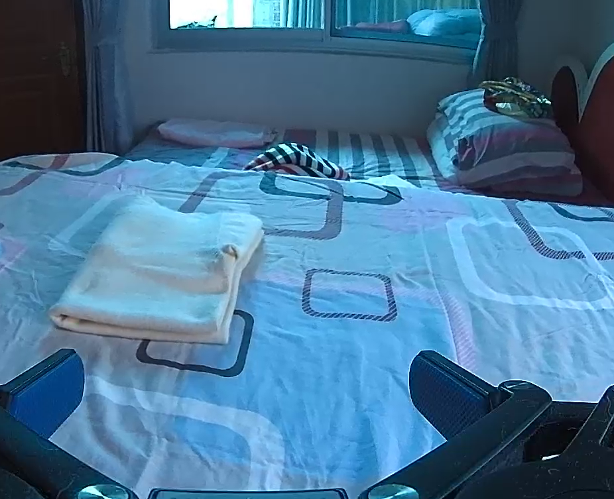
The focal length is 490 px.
So how far away from us is the point at x=355, y=370 in this picture? Answer: 45 cm
What depth does the camera see the point at x=540, y=99 at? Answer: 173 cm
distance from camera to the point at x=87, y=453? Answer: 32 cm
What's the z-distance of the point at x=20, y=11 from the camera? Answer: 208 cm
distance camera the point at x=149, y=94 Answer: 230 cm
Depth to the point at x=455, y=2, please. Answer: 227 cm
